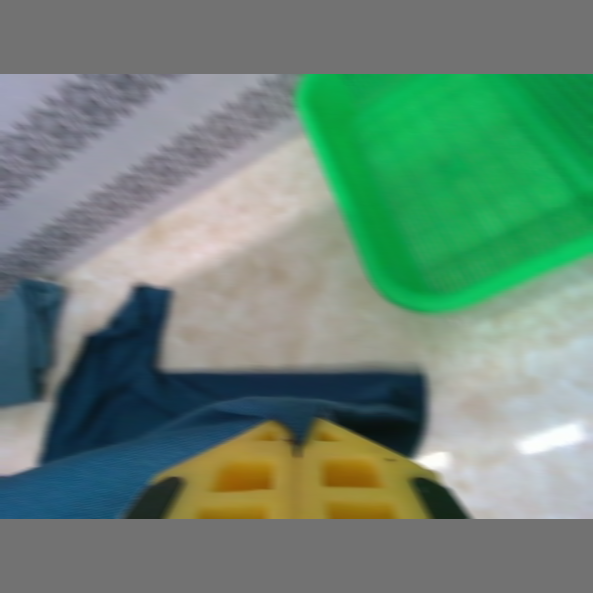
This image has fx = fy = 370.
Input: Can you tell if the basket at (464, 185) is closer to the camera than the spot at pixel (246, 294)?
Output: yep
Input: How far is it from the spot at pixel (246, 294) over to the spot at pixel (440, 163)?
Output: 30.3cm
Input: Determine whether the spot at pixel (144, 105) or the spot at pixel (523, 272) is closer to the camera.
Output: the spot at pixel (523, 272)
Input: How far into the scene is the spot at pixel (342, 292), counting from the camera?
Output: 44.7cm
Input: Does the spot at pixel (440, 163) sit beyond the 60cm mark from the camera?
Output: nope
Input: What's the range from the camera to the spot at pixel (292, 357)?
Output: 44.9cm
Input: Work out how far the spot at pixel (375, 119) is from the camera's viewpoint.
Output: 50.3cm
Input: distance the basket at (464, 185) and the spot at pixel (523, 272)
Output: 18.0cm
